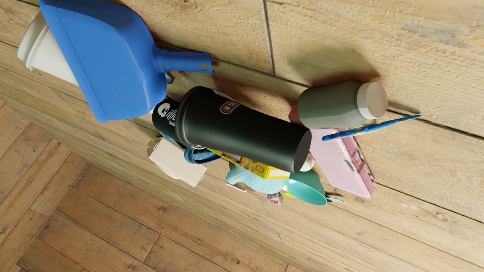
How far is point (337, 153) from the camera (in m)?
0.583
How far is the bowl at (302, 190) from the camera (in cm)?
78.4
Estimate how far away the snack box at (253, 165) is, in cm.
63.8
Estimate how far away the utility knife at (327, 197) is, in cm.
88.3
